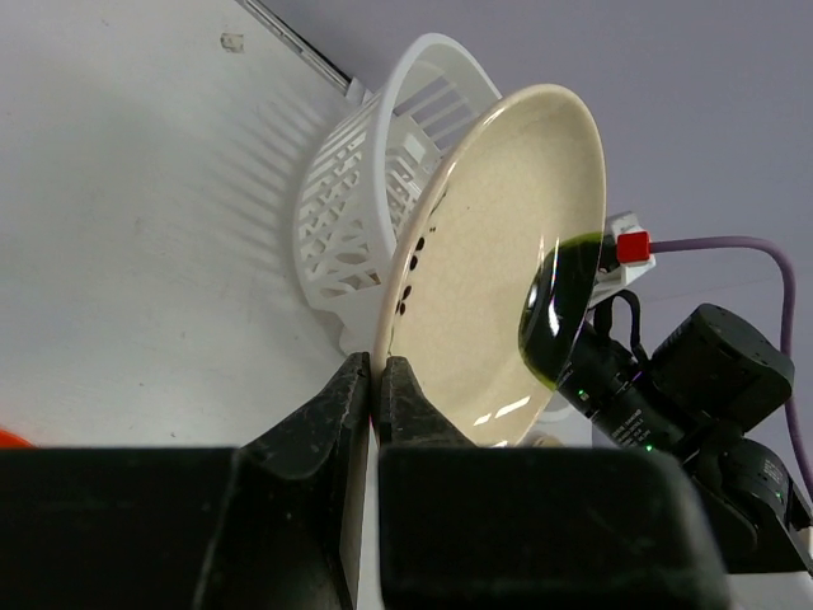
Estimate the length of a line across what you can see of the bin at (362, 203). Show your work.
Real size ≈ 30.0 cm
Edges: (312, 307), (452, 38)
Size in the image = √((452 - 312)² + (307 - 38)²) = 303 px
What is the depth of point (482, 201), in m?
0.179
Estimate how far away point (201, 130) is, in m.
0.460
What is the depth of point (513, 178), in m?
0.187
